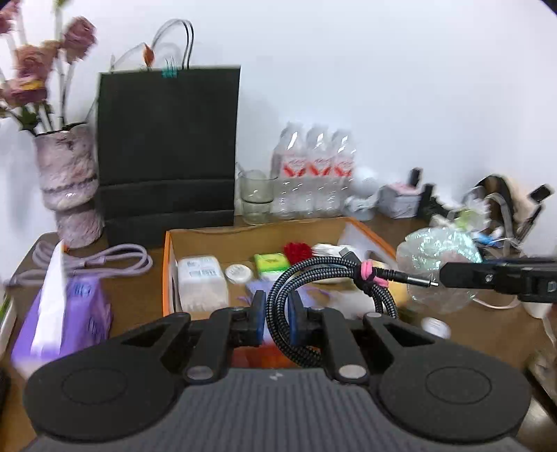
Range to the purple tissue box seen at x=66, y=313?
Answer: around 19.8 cm
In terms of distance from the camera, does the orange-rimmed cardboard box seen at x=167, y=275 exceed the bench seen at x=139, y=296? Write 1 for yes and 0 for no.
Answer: 0
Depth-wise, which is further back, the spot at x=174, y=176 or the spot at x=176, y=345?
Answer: the spot at x=174, y=176
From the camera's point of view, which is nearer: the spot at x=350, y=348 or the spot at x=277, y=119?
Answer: the spot at x=350, y=348
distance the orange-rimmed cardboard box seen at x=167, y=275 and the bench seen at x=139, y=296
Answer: around 9.8 cm
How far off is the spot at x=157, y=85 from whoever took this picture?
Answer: around 34.7 cm
